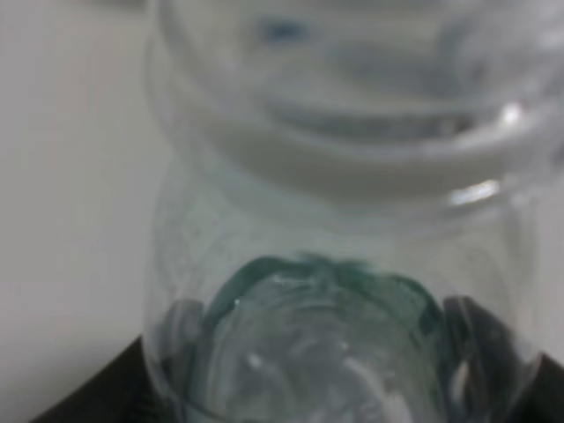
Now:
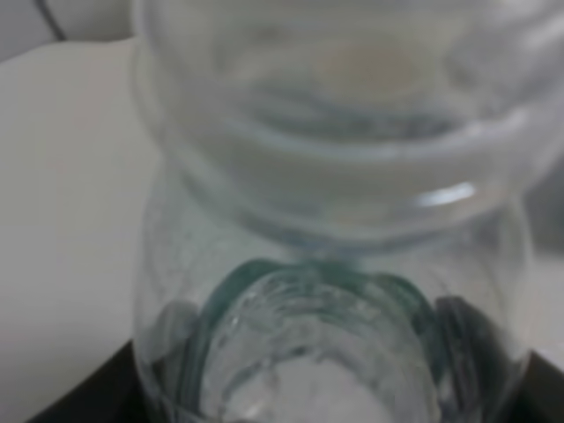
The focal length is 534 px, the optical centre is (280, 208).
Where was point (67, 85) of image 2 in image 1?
out of view
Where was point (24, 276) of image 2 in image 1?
out of view
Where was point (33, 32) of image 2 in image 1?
out of view
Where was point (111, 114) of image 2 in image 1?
out of view
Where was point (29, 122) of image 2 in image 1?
out of view
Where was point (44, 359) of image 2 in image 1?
out of view
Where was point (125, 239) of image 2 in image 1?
out of view
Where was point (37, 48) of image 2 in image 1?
out of view
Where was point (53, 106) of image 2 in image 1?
out of view
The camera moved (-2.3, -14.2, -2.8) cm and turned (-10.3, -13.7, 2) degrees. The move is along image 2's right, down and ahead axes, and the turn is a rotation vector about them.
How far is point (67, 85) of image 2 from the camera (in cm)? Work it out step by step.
Same point in image 1: out of view, so can't triangulate
Depth ≈ 32.2 cm
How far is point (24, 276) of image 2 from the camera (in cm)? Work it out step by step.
Same point in image 1: out of view, so can't triangulate
Depth ≈ 26.2 cm
